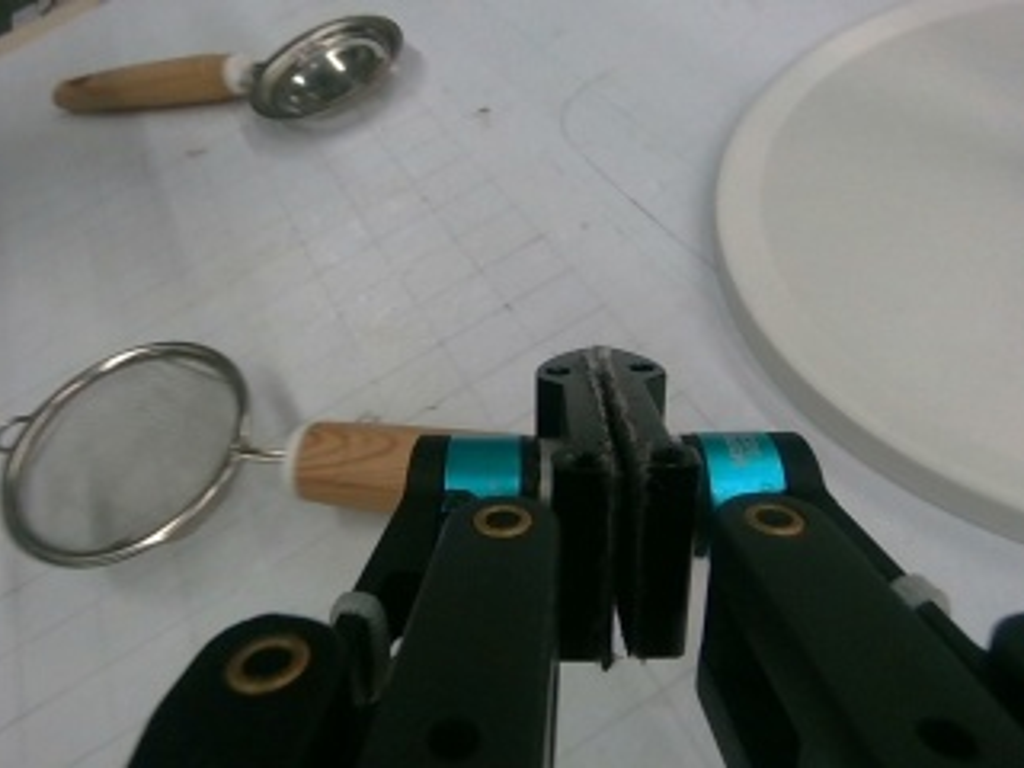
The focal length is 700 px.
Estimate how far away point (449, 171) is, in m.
0.264
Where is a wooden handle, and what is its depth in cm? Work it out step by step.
Location: (350, 468)
Edge pixels: (368, 510), (375, 424)
Size in the image = sqrt((375 - 368)^2 + (510 - 424)^2) = 86 px
Real size: about 2.1 cm
Depth = focal length * real size / size in the image = 700 * 2.1 / 86 = 17.1 cm
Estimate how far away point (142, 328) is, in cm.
25.4
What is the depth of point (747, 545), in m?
0.065
